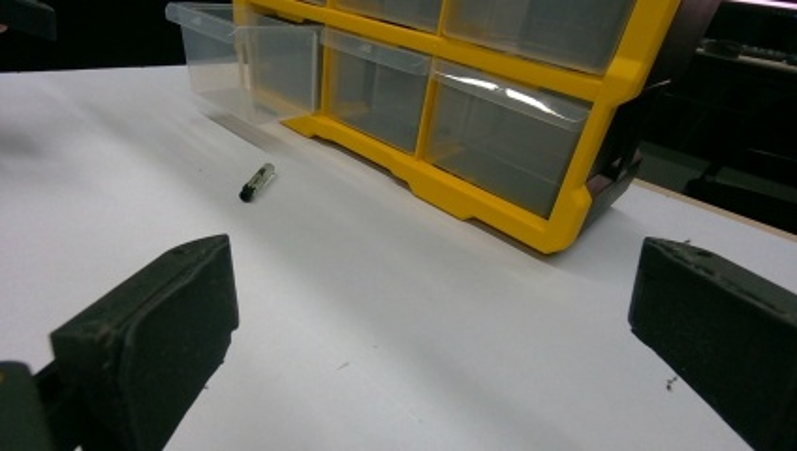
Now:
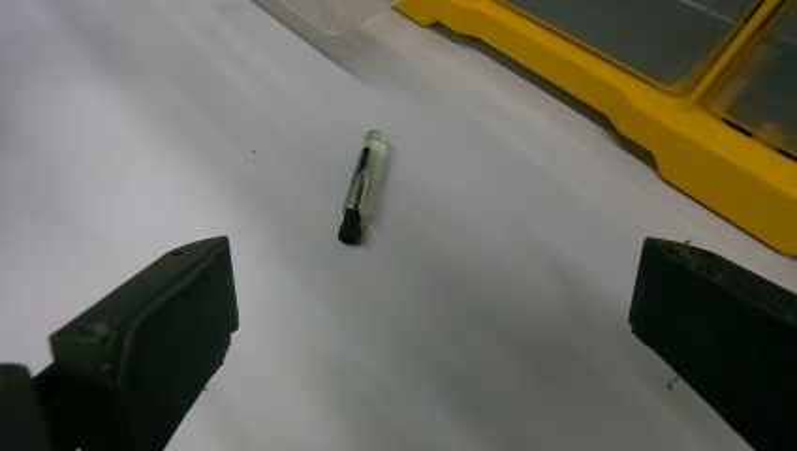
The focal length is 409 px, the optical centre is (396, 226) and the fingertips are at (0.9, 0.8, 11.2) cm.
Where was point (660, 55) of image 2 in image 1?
[402, 140]
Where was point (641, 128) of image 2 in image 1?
[401, 170]
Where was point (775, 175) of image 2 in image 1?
[456, 184]
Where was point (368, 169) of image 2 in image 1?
[262, 175]
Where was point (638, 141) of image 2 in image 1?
[401, 177]
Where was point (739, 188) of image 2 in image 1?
[441, 190]
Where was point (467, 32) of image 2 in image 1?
[328, 138]
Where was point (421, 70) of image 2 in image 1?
[302, 152]
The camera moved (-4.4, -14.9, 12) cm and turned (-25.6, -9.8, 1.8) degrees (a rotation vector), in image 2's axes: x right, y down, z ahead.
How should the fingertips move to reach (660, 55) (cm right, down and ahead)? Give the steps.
Match in image 1: (402, 140)
Lens distortion: small
Corrected for the turn = (402, 140) rotated by (25.6, 9.8, -1.8) degrees = (477, -94)
Shift in x = 477 - 660 = -183 px
Pixels from centre = 477 - 396 = 81 px
Depth = (focal length * move right - pixels from centre * move ahead) / shift = (409 * (-4.4) - 81 * 12) / (-183) = (-1799.6 - 972) / (-183) = -2771.6 / (-183) = 15.1 cm
Right of the camera = (x - centre x) * depth / focal length = (660 - 396) * 15.1 / 409 = 9.7 cm
Down from the camera = (y - centre y) * depth / focal length = (55 - 226) * 15.1 / 409 = -6.3 cm
Offset = (right, down, depth) - fingertips = (9.7, -6.3, 15.1) - (0.9, 0.8, 11.2) = (8.8, -7.1, 3.9) cm
Between the fingers? no
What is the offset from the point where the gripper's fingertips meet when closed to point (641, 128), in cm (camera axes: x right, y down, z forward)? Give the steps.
Match in image 1: (401, 170)
Lens distortion: small
Corrected for the turn = (401, 170) rotated by (25.6, 9.8, -1.8) degrees = (475, -49)
Shift in y = -49 - 128 = -177 px
Pixels from centre = -49 - 226 = -275 px
Depth = (focal length * move down - pixels from centre * move ahead) / shift = (409 * (-14.9) - (-275) * 12) / (-177) = (-6094.1 - (-3300)) / (-177) = -2794.1 / (-177) = 15.8 cm
Right of the camera = (x - centre x) * depth / focal length = (641 - 396) * 15.8 / 409 = 9.5 cm
Down from the camera = (y - centre y) * depth / focal length = (128 - 226) * 15.8 / 409 = -3.8 cm
Offset = (right, down, depth) - fingertips = (9.5, -3.8, 15.8) - (0.9, 0.8, 11.2) = (8.6, -4.6, 4.6) cm
Between the fingers? no
